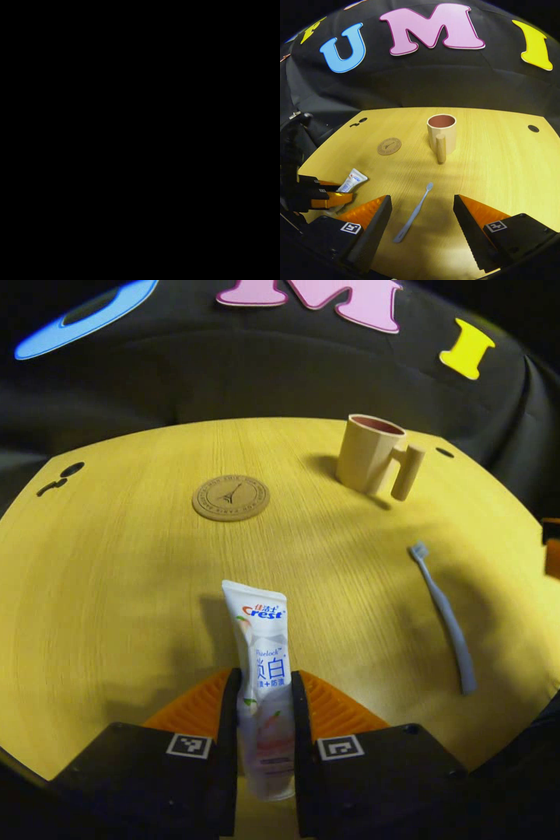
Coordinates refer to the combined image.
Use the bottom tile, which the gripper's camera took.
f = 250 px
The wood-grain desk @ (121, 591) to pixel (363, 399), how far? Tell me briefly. Estimated: 601 millimeters.
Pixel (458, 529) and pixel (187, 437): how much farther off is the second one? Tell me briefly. About 88 millimeters further away.
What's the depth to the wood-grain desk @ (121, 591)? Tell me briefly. 190 millimeters from the camera.
